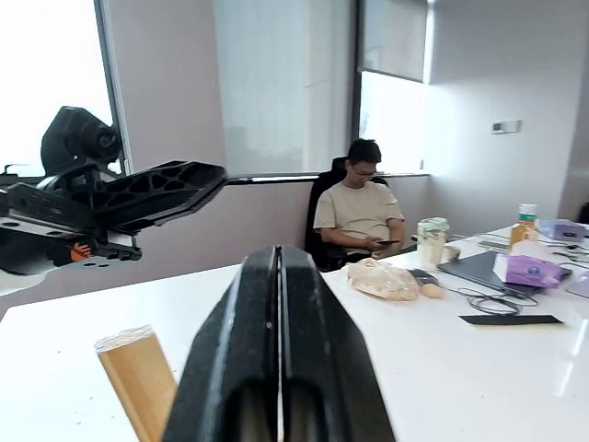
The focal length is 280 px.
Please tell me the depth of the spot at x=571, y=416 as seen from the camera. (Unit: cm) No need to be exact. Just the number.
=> 36
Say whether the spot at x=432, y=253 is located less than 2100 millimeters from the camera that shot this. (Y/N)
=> Y
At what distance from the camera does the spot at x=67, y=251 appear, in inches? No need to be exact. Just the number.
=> 6
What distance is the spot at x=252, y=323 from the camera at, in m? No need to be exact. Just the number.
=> 0.06
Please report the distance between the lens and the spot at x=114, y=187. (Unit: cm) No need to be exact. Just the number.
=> 17
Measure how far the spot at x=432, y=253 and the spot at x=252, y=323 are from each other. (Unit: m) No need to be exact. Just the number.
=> 0.94
